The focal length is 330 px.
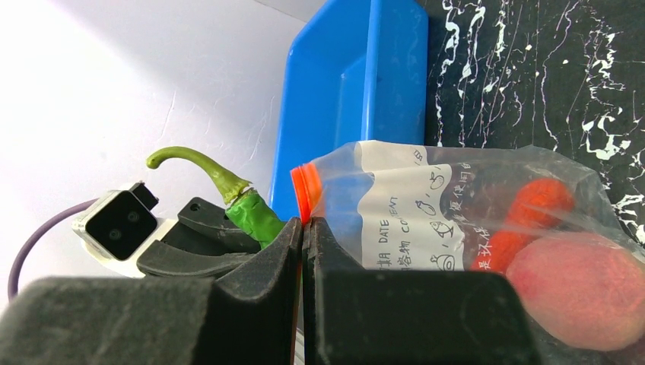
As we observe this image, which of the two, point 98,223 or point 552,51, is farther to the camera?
point 552,51

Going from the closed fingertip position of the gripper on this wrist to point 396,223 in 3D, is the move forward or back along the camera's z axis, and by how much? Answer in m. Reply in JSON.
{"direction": "forward", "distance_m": 0.022}

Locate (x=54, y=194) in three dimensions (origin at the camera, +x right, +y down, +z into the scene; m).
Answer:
(-0.475, 0.015, 0.576)

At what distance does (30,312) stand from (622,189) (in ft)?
1.19

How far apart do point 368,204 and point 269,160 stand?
62.0 centimetres

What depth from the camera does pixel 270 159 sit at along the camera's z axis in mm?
769

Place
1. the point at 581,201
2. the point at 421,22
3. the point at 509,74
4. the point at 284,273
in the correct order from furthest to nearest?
the point at 421,22
the point at 509,74
the point at 581,201
the point at 284,273

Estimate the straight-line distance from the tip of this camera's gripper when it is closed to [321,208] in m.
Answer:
0.01

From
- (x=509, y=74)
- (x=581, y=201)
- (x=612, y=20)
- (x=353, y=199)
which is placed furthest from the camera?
(x=509, y=74)

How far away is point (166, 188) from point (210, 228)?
1.592 feet

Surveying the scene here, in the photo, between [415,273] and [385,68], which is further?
[385,68]

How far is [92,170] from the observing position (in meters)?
0.60

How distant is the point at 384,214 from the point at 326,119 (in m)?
0.54

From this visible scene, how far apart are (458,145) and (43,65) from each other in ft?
2.31

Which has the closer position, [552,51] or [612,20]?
[612,20]

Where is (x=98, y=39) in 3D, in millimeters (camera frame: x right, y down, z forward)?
(-424, -276, 616)

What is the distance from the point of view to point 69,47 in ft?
1.95

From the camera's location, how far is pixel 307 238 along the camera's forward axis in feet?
0.41

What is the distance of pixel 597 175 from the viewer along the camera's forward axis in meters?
0.28

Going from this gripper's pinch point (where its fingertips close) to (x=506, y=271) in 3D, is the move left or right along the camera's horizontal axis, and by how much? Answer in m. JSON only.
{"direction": "right", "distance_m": 0.132}

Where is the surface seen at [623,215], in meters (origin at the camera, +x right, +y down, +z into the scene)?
(0.244, 0.024, 0.265)

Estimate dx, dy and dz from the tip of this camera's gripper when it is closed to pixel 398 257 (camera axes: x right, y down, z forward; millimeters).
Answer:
(47, 20, 20)

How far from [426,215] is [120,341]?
169 mm

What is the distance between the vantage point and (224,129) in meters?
0.72

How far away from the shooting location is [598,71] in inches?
11.68

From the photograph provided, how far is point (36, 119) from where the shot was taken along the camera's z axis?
1.868 feet

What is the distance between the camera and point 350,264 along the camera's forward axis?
9.1 cm
